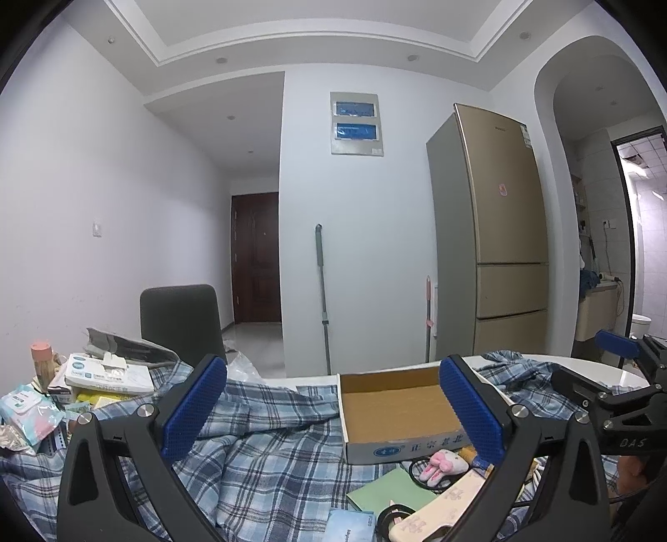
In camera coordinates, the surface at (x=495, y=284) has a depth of 101 cm.
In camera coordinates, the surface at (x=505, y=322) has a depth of 102 cm.
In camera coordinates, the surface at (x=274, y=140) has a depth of 267 cm.
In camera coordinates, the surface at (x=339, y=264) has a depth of 147 cm.
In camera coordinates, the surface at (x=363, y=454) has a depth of 24 cm.
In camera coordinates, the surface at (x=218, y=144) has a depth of 255 cm.
